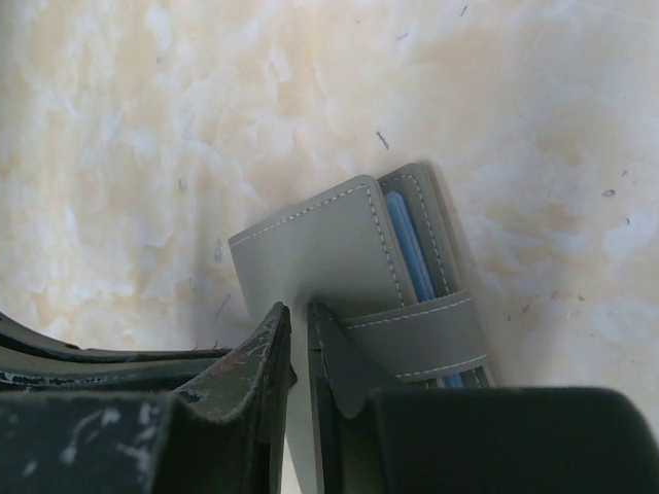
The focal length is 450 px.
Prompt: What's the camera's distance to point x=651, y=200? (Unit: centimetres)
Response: 11.1 cm

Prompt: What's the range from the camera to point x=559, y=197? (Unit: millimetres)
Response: 121 mm

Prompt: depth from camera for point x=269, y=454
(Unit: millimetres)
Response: 89 mm

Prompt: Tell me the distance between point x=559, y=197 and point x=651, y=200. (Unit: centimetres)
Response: 2.0 cm

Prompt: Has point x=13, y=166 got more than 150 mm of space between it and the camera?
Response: yes

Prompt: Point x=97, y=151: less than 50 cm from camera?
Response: yes

